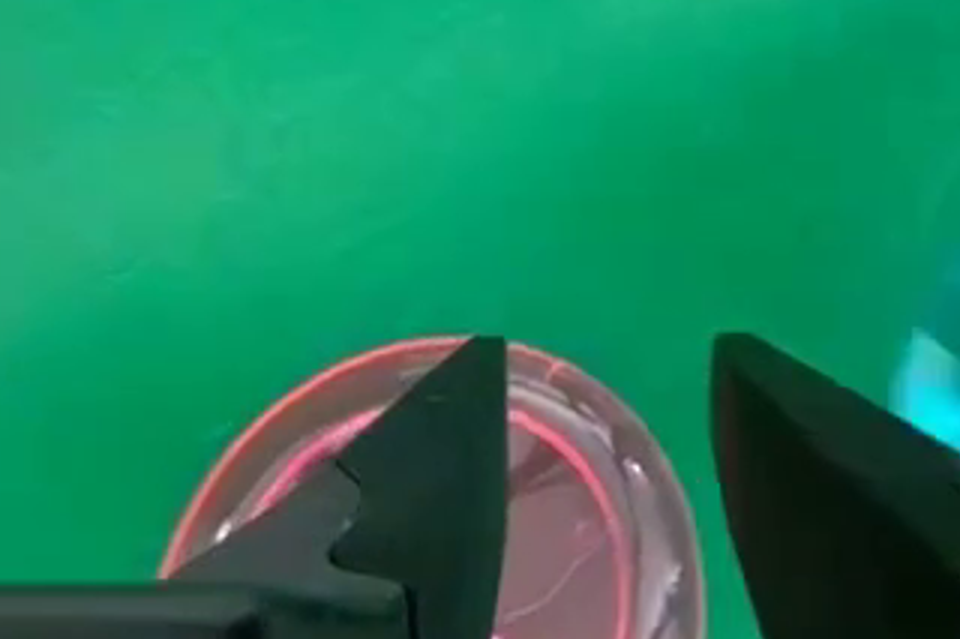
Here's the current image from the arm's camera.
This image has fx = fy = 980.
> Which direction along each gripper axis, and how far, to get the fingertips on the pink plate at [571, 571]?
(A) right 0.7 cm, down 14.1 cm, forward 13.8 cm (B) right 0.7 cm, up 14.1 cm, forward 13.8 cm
A
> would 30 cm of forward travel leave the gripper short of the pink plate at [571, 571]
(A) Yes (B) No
B
